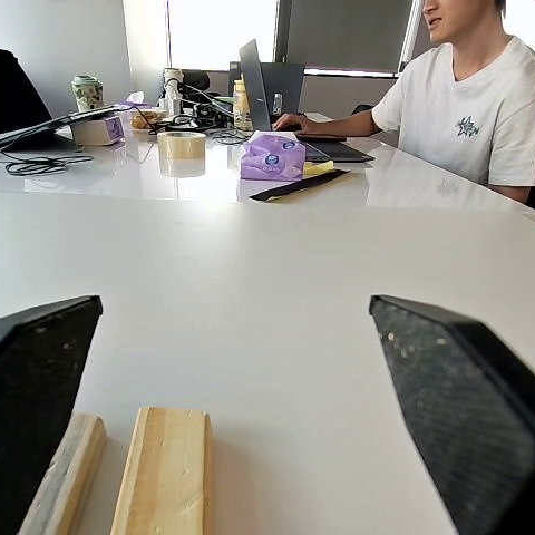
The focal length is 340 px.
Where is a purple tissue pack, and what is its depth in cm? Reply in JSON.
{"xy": [272, 156], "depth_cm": 57.9}
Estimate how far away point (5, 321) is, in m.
0.071
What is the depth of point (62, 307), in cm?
8.4
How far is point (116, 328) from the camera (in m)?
0.242
